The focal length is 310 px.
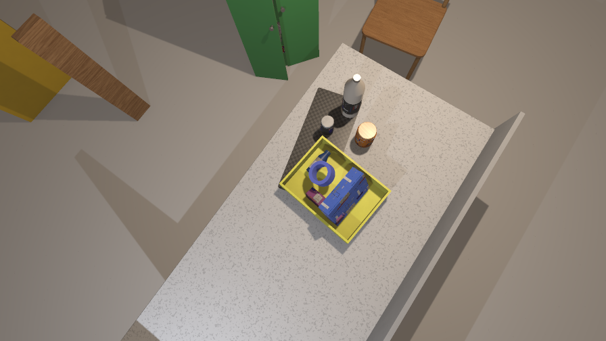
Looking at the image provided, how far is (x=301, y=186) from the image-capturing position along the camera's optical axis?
1475 millimetres

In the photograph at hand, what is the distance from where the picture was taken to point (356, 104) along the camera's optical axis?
4.585 feet

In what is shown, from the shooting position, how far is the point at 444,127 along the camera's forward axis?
150.5 centimetres

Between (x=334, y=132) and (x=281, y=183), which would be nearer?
(x=281, y=183)

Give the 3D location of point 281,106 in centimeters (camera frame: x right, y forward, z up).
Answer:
(-16.6, 244.0, 49.9)

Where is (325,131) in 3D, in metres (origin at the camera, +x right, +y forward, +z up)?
(0.106, 1.460, 0.182)

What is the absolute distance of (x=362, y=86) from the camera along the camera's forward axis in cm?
129.8

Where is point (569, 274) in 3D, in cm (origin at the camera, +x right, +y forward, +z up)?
(175.4, 205.9, -68.4)

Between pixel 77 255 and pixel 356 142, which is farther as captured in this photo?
pixel 77 255

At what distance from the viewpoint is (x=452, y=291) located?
81.68 inches

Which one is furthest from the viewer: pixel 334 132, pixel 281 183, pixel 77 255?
pixel 77 255

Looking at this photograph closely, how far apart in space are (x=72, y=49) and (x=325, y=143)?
1.508 metres

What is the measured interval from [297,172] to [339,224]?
312 mm

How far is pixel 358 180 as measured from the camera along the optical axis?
1307 millimetres

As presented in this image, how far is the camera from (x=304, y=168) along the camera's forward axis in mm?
1493

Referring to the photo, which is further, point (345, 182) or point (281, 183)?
point (281, 183)

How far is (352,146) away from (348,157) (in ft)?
0.368

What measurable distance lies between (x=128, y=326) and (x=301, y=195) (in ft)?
5.464

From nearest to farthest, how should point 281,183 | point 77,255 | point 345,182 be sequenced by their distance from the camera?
point 345,182
point 281,183
point 77,255

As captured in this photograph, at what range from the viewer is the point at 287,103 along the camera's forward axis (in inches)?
96.22

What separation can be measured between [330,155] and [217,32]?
1777 mm

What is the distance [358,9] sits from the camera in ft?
8.524

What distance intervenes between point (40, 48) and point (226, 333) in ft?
5.531
